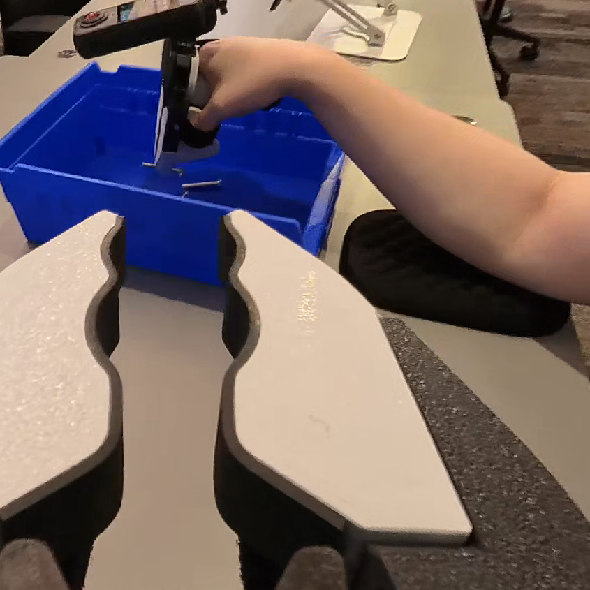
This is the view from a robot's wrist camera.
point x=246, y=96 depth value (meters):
0.472
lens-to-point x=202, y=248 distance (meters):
0.464
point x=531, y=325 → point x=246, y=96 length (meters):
0.297
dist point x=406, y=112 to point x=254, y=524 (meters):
0.450
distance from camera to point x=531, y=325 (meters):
0.506
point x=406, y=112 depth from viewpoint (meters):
0.478
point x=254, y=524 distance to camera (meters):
0.076
